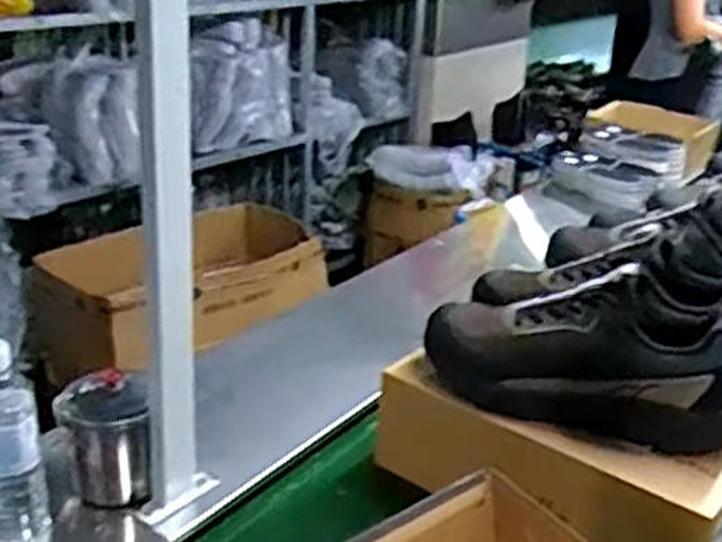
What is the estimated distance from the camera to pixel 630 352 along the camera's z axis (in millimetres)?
824

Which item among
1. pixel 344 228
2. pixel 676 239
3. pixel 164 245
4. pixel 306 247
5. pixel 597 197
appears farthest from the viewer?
pixel 344 228

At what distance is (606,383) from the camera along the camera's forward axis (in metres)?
0.835

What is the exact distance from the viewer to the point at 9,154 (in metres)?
1.948

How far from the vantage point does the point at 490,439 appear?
2.939ft

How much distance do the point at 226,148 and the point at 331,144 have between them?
39.1 centimetres

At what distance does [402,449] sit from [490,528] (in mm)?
339

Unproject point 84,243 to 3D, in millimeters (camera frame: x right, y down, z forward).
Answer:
(-661, -65, 2190)

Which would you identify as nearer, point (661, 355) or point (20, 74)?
point (661, 355)

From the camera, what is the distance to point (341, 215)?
9.307ft

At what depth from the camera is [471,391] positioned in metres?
0.895

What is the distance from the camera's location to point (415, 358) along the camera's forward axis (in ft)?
3.209

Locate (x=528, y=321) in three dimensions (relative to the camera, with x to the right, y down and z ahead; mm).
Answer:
(166, 50, 885)

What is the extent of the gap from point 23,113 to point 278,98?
0.690 meters

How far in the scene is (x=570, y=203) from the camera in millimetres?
1921

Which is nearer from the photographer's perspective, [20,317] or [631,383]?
[631,383]

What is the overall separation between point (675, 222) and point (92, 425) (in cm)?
68.1

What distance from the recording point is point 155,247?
0.814 m

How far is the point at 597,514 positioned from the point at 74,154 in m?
1.571

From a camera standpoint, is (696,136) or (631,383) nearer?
(631,383)

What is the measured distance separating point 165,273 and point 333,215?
1.988 meters

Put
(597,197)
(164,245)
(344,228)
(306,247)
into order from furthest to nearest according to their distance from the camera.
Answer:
(344,228) → (306,247) → (597,197) → (164,245)

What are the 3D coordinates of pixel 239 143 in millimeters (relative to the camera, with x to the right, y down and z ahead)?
(-341, -360, 2556)
